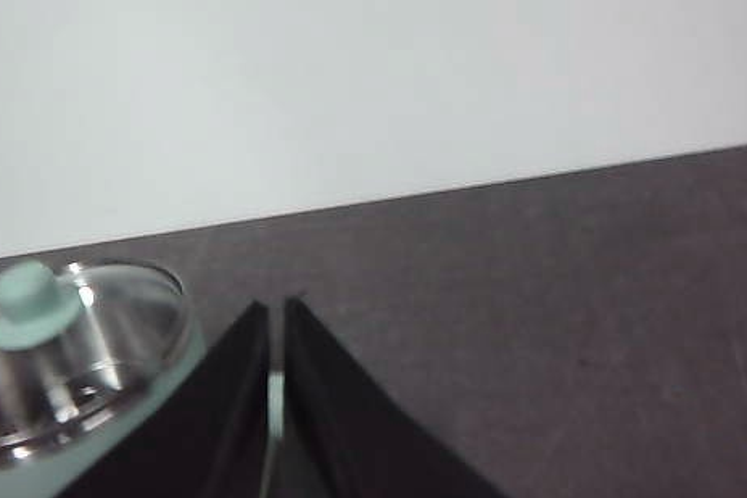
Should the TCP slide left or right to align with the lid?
Easy: left.
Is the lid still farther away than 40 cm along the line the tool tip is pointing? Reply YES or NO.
NO.
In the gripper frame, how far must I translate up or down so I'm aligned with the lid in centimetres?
A correction of 16 cm down.
